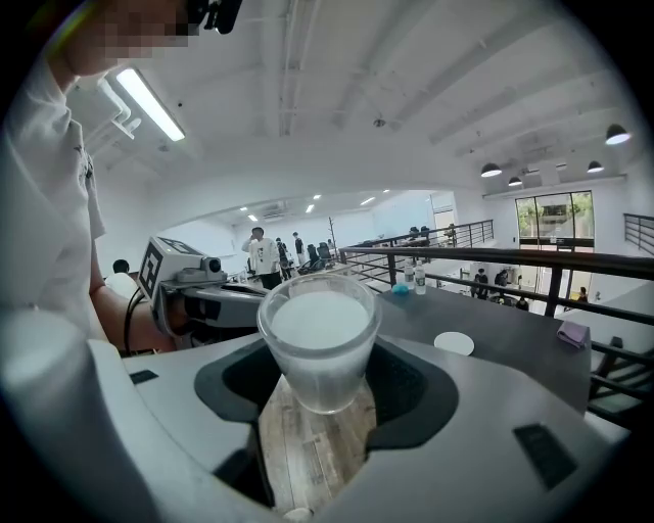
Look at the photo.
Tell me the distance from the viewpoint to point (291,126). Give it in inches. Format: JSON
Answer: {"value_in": 89.9}
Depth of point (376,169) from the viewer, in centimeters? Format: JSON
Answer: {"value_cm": 316.6}
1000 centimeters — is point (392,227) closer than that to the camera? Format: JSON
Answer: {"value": true}
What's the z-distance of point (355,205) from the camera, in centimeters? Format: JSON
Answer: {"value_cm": 639.3}
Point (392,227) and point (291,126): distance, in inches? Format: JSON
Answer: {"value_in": 207.8}
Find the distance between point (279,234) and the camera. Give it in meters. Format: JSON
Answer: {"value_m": 6.537}
